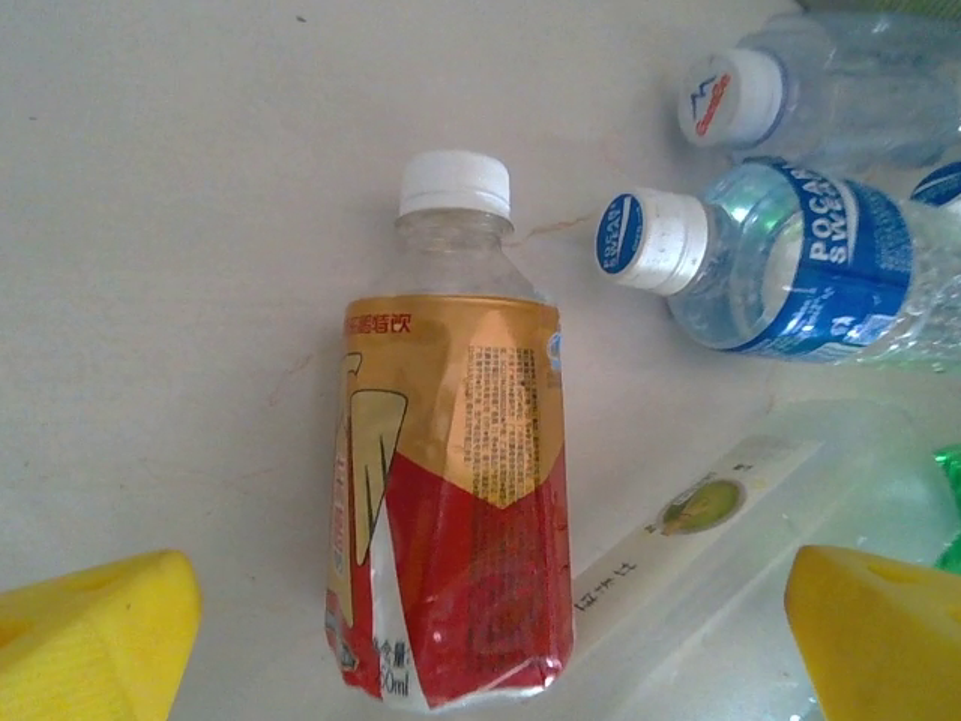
(1) left or right for the blue label at pixel (x=852, y=278)
Solution: Right
(2) how far do the fingers have to go forward to get to the blue label at pixel (x=852, y=278)
Solution: 9.6cm
(3) What's the distance to the blue-labelled bottle at pixel (x=796, y=263) from the camera position?
Solution: 16.6cm
